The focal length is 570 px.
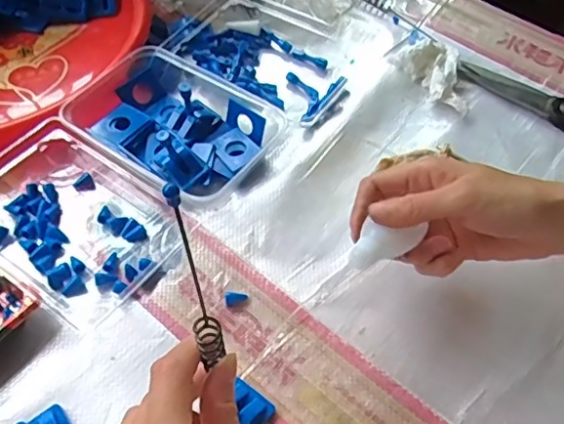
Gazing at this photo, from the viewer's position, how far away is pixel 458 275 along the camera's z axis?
41.0 cm

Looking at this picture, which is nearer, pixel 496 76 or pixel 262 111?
pixel 262 111

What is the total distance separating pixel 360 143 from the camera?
1.624 feet

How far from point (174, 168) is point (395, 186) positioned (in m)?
0.18

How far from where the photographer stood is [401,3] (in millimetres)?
618

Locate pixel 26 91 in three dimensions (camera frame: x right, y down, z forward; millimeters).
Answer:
(-239, -113, 549)

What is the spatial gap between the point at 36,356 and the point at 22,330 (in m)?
0.02

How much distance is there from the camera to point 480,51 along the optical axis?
0.57 metres

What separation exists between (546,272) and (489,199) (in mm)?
114

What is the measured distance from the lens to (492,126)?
50.4 cm

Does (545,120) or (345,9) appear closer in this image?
(545,120)

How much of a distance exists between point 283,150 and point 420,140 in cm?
12.0

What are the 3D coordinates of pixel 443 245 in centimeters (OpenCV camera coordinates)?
(10.6, 2.2, 37.1)

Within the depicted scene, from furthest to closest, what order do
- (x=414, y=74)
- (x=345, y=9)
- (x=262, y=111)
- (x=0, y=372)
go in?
(x=345, y=9)
(x=414, y=74)
(x=262, y=111)
(x=0, y=372)

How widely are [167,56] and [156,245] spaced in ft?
0.59

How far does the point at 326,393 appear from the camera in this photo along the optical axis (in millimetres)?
369

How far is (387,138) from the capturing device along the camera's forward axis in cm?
50.4

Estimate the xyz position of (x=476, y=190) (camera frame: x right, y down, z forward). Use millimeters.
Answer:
(117, -13, 340)

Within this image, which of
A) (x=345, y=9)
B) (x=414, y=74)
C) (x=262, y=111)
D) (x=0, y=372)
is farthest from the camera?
(x=345, y=9)

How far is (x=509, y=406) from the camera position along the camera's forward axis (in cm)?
36.2

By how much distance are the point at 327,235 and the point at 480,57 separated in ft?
0.85

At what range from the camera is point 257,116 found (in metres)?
0.48
